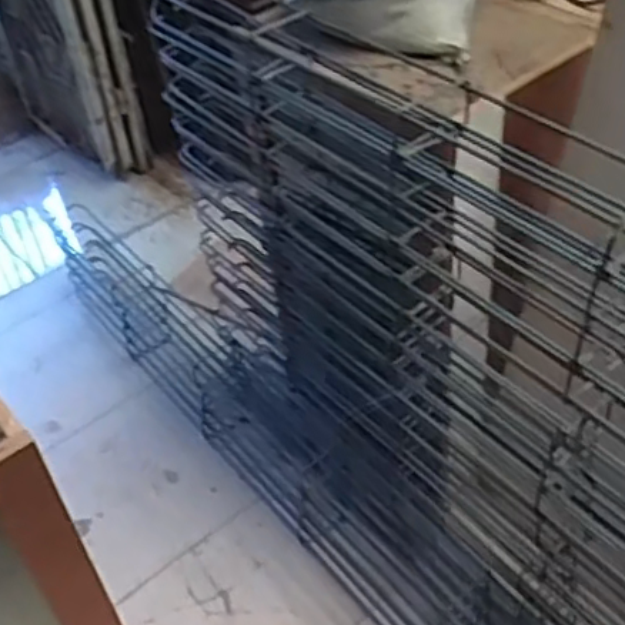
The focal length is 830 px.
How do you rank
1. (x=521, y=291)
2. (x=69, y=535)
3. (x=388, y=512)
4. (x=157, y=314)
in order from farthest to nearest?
(x=157, y=314) > (x=388, y=512) > (x=521, y=291) > (x=69, y=535)

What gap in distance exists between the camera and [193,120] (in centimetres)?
149.7

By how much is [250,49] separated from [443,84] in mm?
313

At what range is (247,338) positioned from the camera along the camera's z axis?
1.919m

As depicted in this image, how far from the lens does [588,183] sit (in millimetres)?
916

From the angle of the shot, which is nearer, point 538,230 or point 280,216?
point 538,230

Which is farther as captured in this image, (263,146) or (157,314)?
(157,314)

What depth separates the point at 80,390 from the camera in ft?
7.019

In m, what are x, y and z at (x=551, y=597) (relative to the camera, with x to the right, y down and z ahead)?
(0.385, 0.459, 1.345)

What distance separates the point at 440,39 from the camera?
1302 mm

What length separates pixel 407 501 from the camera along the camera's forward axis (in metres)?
1.536

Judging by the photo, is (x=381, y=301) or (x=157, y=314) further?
(x=157, y=314)

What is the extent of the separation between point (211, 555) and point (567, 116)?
3.622 ft

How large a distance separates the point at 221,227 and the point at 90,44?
1.187 metres

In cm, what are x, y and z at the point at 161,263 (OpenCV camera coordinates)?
(-45.8, -14.9, 251.6)

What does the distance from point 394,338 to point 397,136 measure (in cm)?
36.9

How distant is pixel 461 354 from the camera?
1235 millimetres

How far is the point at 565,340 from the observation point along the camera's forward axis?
3.830ft

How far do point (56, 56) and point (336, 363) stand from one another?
1720mm

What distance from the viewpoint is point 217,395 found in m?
1.809

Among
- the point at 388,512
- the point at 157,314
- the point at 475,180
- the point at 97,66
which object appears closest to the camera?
the point at 475,180

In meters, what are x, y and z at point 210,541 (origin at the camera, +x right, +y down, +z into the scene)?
(-0.217, 0.486, 1.758)

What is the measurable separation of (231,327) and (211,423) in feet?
0.743
